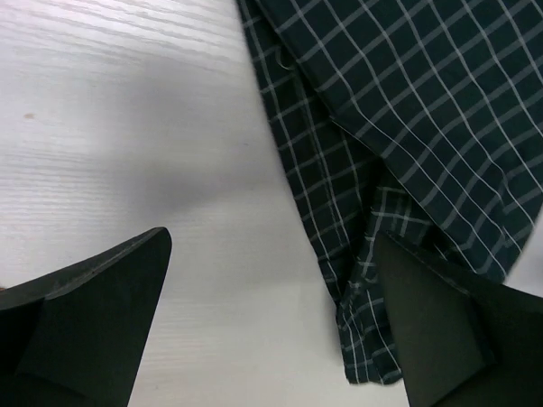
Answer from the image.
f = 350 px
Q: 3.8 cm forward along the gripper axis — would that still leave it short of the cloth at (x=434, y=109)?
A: Yes.
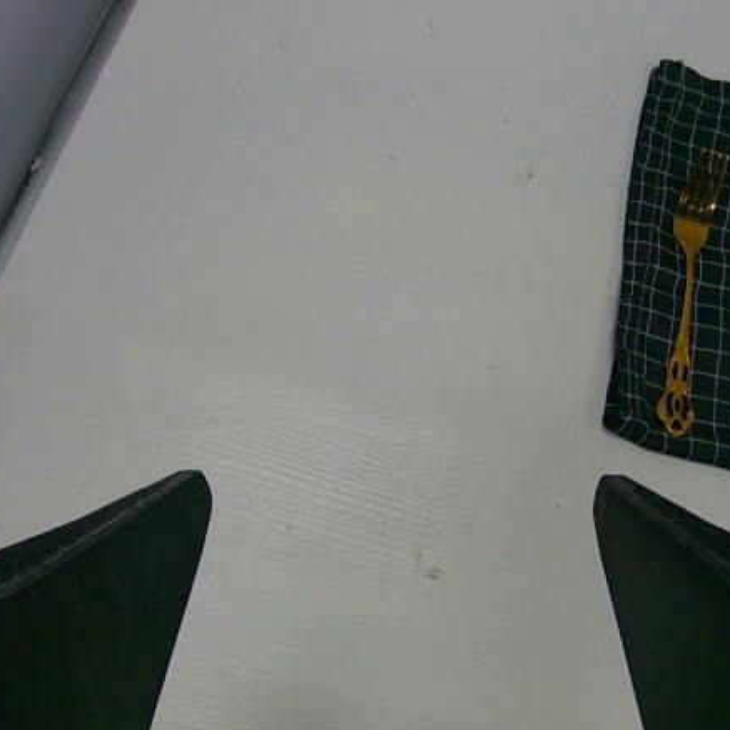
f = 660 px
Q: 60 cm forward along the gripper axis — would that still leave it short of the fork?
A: No.
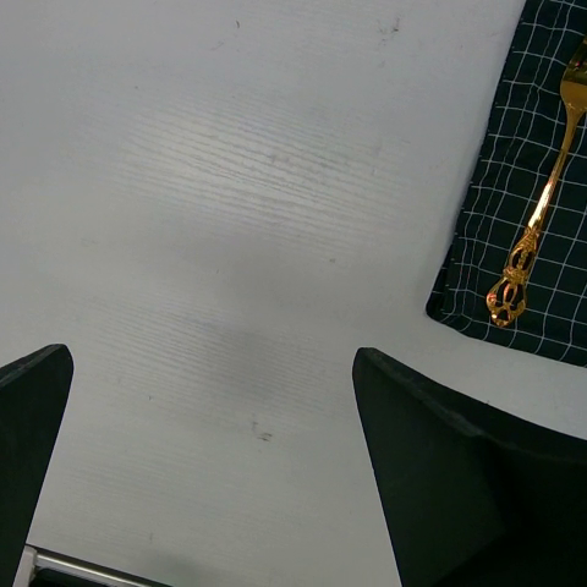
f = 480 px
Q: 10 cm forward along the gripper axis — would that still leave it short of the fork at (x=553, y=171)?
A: Yes.
